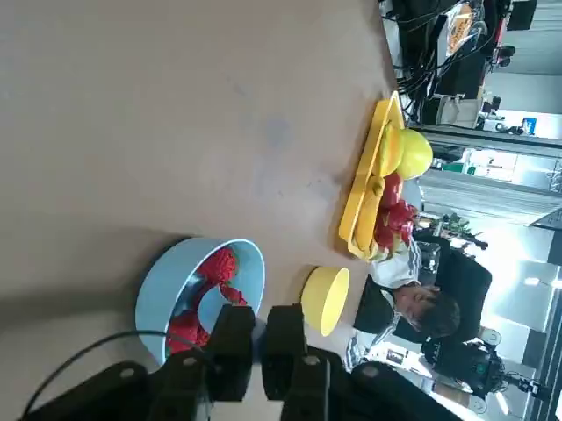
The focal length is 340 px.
From the look of it, the surface at [319, 367] is one hundred millimetres from the camera.
Seen from the camera, the surface at [450, 363] lies at a depth of two thousand one hundred twenty-three millimetres.
Along the optical axis, the surface at [377, 341] is offset behind the surface at [266, 138] by one thousand one hundred millimetres.
In camera coordinates, the surface at [24, 39] has a depth of one hundred sixty millimetres.
In this photo, of the surface at [468, 354] and the surface at [289, 280], the more distant one is the surface at [468, 354].
The distance from the surface at [377, 341] to the surface at [266, 138] is one thousand three hundred thirty-eight millimetres.
As the crow flies, the surface at [468, 354] to the surface at [319, 367] is two thousand four hundred forty-four millimetres.
